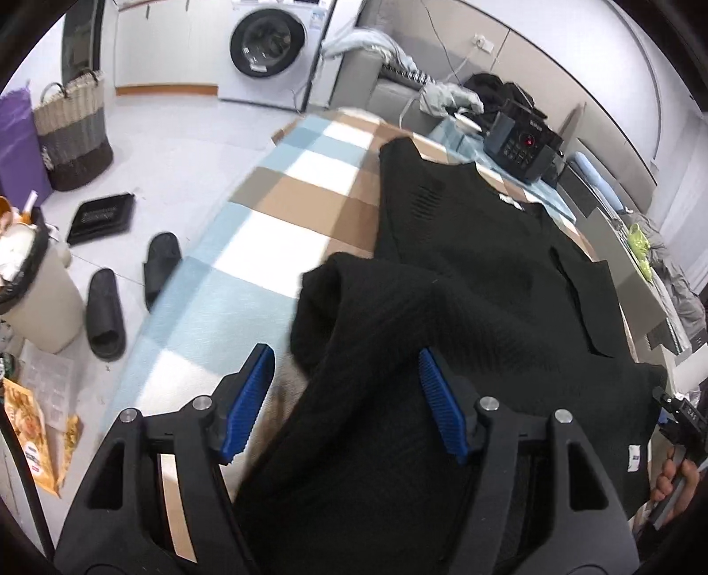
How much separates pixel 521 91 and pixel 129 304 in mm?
2571

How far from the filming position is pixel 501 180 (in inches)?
18.04

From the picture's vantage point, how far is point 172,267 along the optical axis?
0.71m

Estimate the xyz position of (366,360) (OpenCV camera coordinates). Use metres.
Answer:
(0.010, 0.034, 0.115)

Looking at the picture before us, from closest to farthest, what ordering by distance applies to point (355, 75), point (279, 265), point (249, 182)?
point (279, 265), point (249, 182), point (355, 75)

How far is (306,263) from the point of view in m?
0.21

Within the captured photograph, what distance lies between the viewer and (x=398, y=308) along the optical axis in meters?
0.12

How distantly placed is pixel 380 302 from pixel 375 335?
16 mm

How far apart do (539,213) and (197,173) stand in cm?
128.6

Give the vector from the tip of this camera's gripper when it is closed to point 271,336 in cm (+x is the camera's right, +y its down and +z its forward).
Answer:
(-4.6, 0.1, 4.2)

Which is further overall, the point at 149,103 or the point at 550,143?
the point at 149,103

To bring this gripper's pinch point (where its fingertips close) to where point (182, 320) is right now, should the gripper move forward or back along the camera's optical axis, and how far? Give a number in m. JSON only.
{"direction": "forward", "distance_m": 0.030}

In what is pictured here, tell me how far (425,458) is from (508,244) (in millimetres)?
265

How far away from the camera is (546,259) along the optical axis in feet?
0.99

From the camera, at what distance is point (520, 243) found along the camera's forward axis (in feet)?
0.97

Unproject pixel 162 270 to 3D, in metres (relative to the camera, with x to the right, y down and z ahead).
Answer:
(-0.541, -0.036, 0.686)

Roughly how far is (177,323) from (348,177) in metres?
0.24

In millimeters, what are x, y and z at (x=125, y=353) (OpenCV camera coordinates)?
(-613, 202, 567)

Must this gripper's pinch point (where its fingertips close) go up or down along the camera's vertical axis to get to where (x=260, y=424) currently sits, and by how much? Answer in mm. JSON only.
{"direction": "down", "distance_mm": 48}

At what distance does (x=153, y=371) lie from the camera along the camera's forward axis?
13.5 cm

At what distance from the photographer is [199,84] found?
1.54 metres

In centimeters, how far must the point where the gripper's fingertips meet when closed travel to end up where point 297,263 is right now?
10.2

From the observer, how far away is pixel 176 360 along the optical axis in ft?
0.47

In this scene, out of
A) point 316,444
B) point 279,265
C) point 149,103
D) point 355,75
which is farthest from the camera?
point 149,103

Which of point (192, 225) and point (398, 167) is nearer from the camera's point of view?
point (398, 167)

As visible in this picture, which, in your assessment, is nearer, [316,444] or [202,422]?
[202,422]

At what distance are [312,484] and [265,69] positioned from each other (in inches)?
78.72
